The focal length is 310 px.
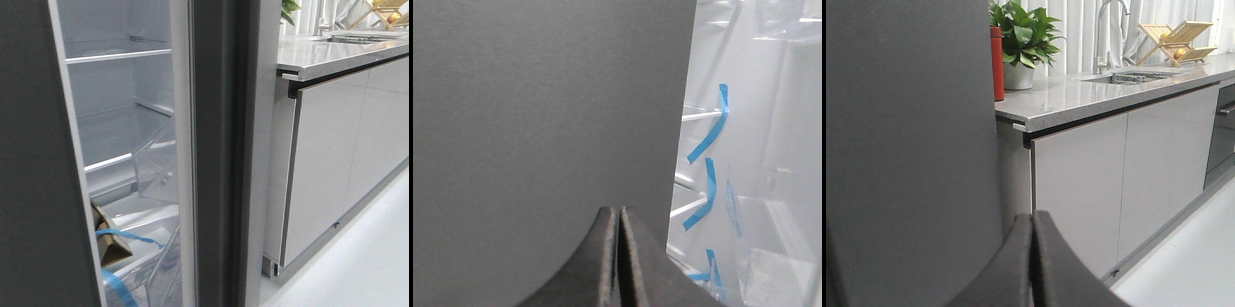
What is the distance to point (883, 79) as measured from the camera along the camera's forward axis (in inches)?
23.56

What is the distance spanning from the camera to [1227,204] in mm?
2140

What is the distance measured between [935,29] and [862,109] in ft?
0.710

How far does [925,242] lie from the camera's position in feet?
2.386

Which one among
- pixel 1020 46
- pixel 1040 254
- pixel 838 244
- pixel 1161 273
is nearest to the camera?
pixel 1040 254

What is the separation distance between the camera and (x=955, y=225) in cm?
78.3

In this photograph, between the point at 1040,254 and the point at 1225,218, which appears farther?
the point at 1225,218

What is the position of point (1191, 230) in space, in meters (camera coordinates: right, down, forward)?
(0.955, 0.493, 1.856)

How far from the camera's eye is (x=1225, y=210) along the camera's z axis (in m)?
2.063

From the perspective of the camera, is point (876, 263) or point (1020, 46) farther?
point (1020, 46)

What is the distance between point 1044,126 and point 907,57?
0.393m

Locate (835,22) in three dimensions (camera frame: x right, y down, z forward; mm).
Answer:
(-319, -205, 526)

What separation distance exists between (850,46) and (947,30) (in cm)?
19.5

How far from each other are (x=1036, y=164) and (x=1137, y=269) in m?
0.984

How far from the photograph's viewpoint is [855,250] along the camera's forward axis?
2.042ft

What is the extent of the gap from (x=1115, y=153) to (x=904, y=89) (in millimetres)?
810

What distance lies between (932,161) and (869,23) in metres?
0.295

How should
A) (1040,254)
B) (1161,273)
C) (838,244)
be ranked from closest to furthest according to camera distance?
1. (1040,254)
2. (838,244)
3. (1161,273)

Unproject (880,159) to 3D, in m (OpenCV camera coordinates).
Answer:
(-0.289, 0.025, 0.621)

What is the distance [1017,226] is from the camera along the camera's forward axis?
0.102 m

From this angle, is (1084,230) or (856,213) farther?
(1084,230)

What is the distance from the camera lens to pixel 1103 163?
114.3 cm

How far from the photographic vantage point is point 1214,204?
7.009ft
